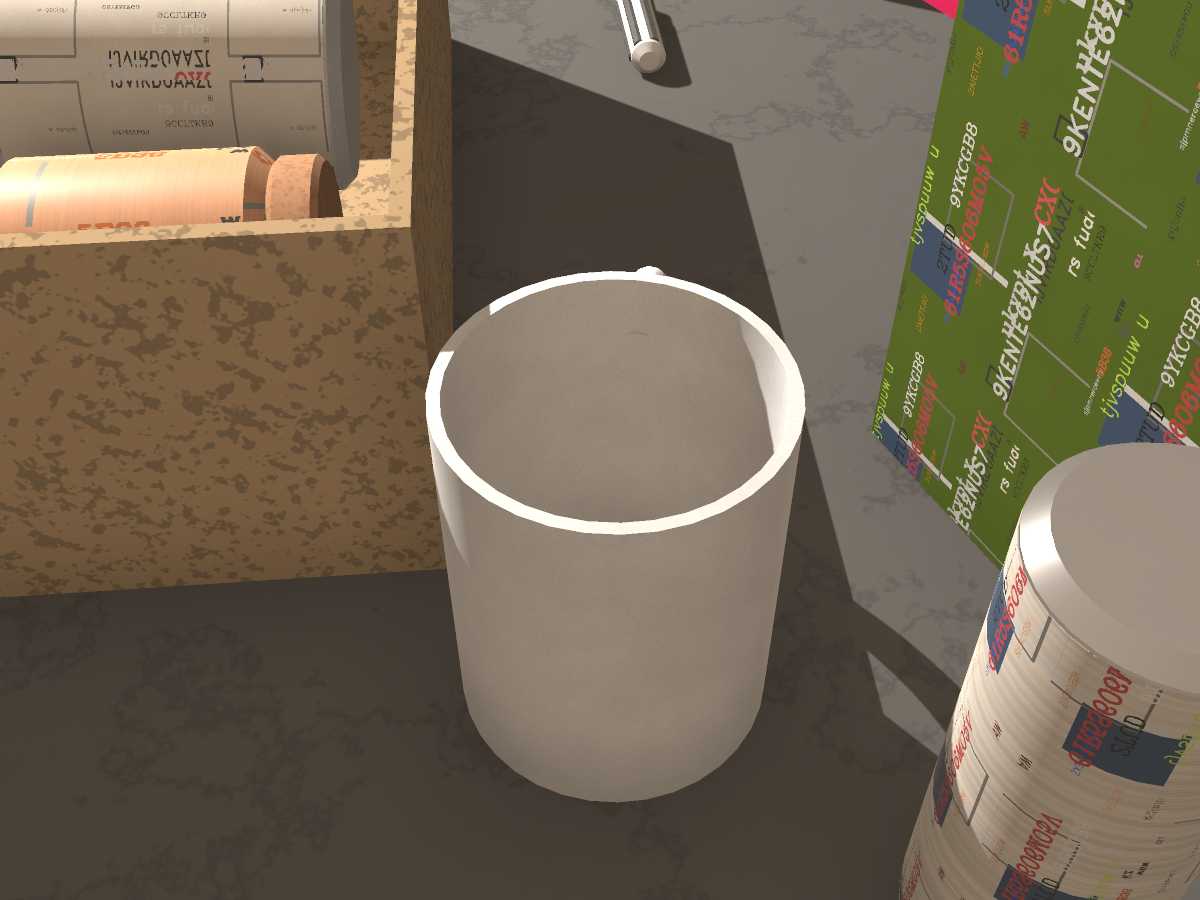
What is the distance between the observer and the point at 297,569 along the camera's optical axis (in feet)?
1.238

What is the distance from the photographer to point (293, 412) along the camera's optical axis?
13.14 inches

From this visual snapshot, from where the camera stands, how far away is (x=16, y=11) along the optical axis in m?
0.398

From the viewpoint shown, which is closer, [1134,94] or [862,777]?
[1134,94]

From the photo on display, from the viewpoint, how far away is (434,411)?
28.1 cm

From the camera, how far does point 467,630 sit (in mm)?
312

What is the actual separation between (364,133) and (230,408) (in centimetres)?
23.2

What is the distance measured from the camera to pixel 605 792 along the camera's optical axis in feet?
1.075

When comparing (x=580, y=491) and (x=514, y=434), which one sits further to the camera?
(x=580, y=491)

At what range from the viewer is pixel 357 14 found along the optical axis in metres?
0.573

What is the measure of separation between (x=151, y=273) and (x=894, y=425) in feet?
0.720

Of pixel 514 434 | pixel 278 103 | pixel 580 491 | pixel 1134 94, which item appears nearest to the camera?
pixel 1134 94

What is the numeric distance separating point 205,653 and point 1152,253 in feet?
0.843

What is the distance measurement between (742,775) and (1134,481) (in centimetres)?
14.6

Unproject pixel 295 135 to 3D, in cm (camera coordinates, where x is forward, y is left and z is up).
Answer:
(41.5, 9.4, 9.8)

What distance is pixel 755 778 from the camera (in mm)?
335

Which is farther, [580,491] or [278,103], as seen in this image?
[278,103]

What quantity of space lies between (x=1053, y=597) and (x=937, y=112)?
16.6 centimetres

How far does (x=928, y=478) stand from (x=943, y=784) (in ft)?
0.477

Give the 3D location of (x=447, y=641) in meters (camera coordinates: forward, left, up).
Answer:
(0.365, 0.042, -0.052)

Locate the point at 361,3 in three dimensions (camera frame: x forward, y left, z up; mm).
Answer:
(570, 102, 190)

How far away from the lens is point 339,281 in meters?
0.305

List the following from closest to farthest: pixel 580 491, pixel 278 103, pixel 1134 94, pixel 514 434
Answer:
pixel 1134 94 → pixel 514 434 → pixel 580 491 → pixel 278 103
